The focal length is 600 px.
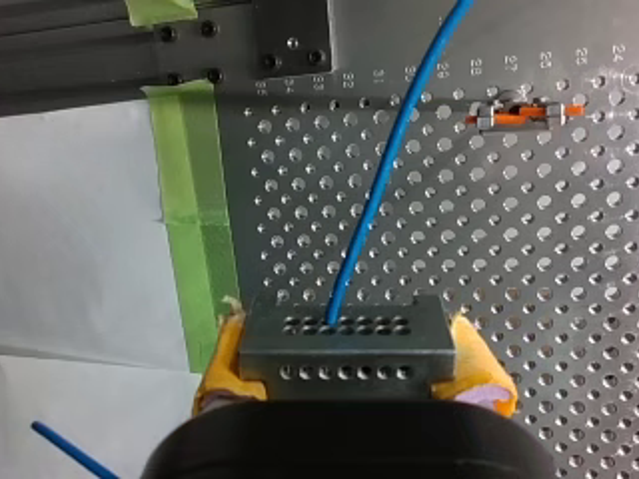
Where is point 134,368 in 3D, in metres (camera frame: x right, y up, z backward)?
(-0.149, -0.104, -0.488)

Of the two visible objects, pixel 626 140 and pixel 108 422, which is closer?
pixel 626 140

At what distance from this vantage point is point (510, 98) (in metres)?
0.37

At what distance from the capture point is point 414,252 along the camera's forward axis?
0.40 meters

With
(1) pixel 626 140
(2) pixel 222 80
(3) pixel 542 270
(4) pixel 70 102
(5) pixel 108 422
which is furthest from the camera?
(5) pixel 108 422

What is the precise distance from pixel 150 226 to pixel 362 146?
0.17m

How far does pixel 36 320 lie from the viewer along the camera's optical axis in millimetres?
510

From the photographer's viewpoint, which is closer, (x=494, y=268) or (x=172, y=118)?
(x=494, y=268)

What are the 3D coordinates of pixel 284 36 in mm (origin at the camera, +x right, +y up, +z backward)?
(-22, 130, -391)

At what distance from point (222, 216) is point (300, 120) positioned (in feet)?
0.30

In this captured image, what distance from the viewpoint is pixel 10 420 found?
0.54m

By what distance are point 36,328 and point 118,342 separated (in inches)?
3.15

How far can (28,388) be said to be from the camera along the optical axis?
0.53 m

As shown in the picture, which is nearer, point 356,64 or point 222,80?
point 356,64

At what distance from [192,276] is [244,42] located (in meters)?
0.17

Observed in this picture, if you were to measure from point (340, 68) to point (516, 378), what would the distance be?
24.1 cm

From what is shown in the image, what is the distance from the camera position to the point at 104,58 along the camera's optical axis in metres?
0.44

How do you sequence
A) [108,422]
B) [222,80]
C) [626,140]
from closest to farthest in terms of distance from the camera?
1. [626,140]
2. [222,80]
3. [108,422]

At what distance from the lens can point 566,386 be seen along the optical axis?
398 mm

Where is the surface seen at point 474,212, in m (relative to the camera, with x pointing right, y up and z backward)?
(0.100, 0.017, -0.388)

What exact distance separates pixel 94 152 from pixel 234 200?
11.4 centimetres

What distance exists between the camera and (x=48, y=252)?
48.7cm

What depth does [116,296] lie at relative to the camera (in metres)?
0.48
